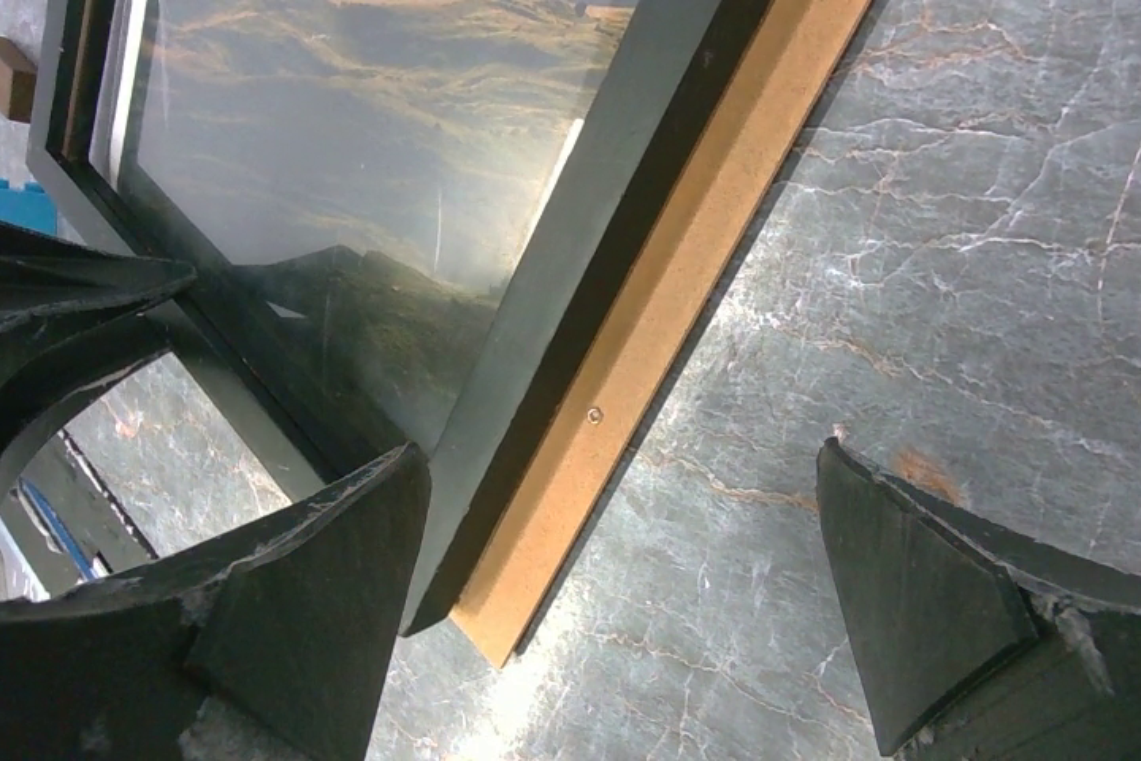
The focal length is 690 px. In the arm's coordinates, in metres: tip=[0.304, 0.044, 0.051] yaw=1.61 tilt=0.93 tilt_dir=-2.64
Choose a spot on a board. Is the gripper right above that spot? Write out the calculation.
Board: at (672, 317)
Spot straight below the gripper: (706, 431)
Offset right in the image ≈ -0.009 m
Offset up in the image ≈ 0.031 m
Image right, in the arm's axes = (cos(yaw), sin(yaw)) = (cos(1.61), sin(1.61)) = (-0.039, 0.999)
Image up, in the arm's axes = (-sin(yaw), cos(yaw)) = (-0.999, -0.039)
Move = offset right × image right + offset up × image up = -0.009 × (-0.039, 0.999) + 0.031 × (-0.999, -0.039) = (-0.031, -0.010) m
New position = tip + move = (0.304, 0.044) + (-0.031, -0.010) = (0.273, 0.034) m
Length of the move = √((-0.031)² + (-0.010)²) = 0.033 m
Lined up (within 0.02 m)? 0.033 ≥ 0.02, so no
